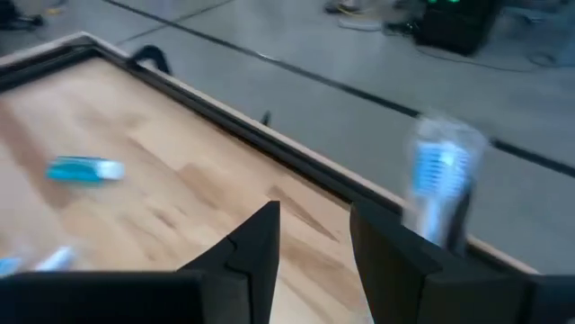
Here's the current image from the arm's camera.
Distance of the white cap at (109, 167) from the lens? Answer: 36.4 cm.
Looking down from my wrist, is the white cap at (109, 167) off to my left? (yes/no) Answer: Yes.
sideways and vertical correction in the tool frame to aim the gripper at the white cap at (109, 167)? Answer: Left: 23.5 cm; down: 7.7 cm.
